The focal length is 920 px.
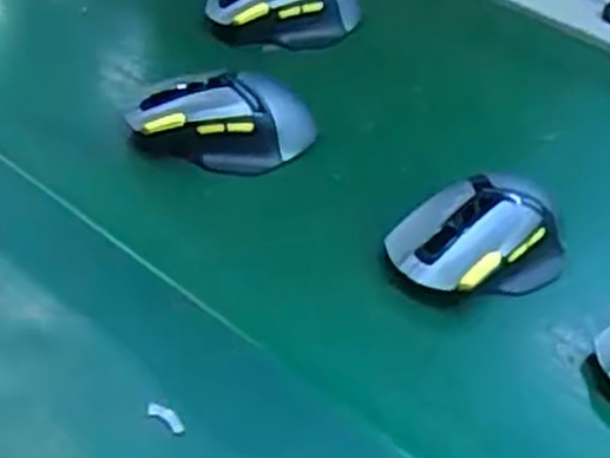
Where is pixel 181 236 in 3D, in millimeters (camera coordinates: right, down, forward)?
(-76, 5, 558)

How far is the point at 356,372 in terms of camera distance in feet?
1.64

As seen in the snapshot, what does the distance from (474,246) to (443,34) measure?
240 mm

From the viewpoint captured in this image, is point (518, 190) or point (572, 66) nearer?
point (518, 190)

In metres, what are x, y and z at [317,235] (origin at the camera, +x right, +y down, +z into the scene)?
(0.007, 0.004, 0.554)

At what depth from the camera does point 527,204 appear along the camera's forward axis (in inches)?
20.41

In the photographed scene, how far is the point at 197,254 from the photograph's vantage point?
1.806 ft

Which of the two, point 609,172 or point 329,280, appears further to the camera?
point 609,172

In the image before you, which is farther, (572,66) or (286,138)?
(572,66)

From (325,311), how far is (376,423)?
72 millimetres

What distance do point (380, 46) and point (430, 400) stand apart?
0.30m

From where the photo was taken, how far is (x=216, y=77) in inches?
22.82

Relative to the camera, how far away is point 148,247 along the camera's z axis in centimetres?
56.0

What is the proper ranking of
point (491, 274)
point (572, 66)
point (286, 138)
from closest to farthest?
point (491, 274)
point (286, 138)
point (572, 66)

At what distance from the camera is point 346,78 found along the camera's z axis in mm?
654

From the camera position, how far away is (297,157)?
1.920 ft

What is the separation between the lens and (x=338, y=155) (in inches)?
23.51

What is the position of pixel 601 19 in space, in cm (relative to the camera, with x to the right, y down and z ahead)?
(22.3, -15.9, 72.5)

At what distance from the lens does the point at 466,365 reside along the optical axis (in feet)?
1.63

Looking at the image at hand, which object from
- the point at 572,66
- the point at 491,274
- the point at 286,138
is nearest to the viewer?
the point at 491,274

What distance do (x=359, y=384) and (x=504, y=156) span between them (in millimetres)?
216

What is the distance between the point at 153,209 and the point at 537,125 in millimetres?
267

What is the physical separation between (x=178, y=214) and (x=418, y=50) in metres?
0.23
